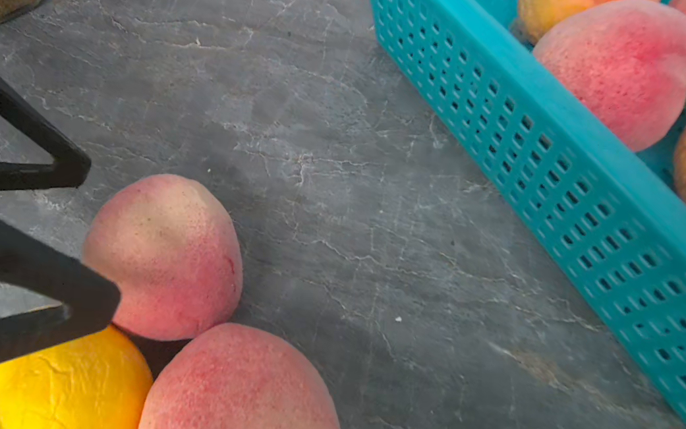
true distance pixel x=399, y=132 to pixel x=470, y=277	3.7 inches
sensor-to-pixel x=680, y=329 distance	7.6 inches
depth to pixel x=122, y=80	11.6 inches
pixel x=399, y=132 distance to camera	11.5 inches
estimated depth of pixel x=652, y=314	8.0 inches
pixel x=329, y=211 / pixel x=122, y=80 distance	7.0 inches
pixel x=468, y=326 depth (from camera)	9.6 inches
